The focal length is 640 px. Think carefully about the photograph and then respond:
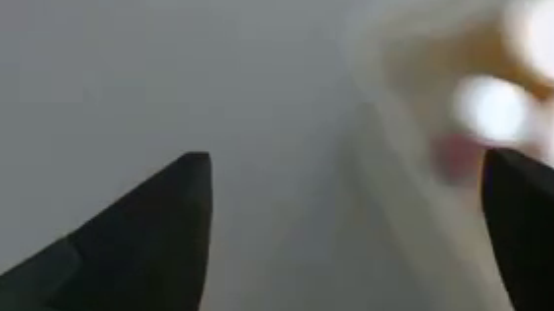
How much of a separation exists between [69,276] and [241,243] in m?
0.207

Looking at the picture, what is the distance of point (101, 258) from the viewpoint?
71mm

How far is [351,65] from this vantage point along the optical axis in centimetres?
30.8

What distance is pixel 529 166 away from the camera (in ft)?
0.318

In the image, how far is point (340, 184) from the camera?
284mm

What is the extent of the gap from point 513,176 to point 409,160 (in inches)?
6.84

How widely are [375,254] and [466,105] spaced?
0.077 m

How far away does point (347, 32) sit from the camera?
315 mm

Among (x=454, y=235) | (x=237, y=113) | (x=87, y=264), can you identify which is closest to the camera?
(x=87, y=264)

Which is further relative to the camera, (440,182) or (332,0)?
(332,0)

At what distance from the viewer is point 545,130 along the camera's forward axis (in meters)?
0.227

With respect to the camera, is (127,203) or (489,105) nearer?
(127,203)

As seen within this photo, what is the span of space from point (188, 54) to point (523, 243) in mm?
235

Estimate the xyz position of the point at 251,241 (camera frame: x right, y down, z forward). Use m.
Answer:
(-0.010, 0.035, 0.273)

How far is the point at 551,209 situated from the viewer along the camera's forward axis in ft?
0.273

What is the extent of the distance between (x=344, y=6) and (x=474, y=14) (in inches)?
3.05

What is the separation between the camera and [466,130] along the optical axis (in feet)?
0.778

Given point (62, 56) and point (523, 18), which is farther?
point (62, 56)

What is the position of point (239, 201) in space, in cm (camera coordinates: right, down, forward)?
(-1.6, 1.9, 27.9)

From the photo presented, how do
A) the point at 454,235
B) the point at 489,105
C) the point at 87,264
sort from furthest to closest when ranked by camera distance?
the point at 454,235, the point at 489,105, the point at 87,264

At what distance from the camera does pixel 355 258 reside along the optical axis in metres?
0.272

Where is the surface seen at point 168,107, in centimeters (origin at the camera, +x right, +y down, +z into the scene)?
(-4.9, -2.3, 29.4)

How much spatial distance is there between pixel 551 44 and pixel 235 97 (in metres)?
0.139
